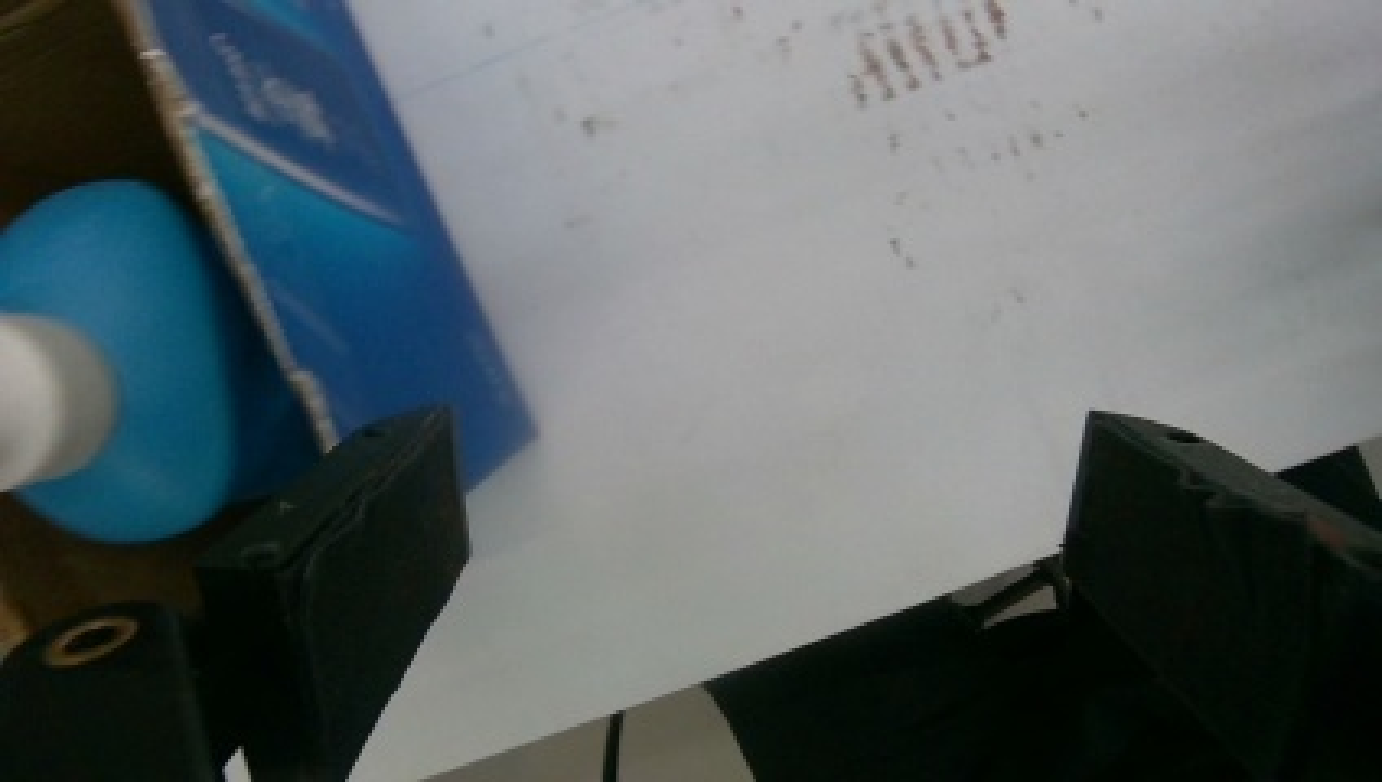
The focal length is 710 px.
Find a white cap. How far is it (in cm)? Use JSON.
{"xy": [40, 399], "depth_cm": 12.7}
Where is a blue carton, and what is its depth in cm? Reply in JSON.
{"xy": [350, 246], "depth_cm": 20.8}
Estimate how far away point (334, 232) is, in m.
0.201
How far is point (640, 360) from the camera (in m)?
0.321
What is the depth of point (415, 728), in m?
0.345
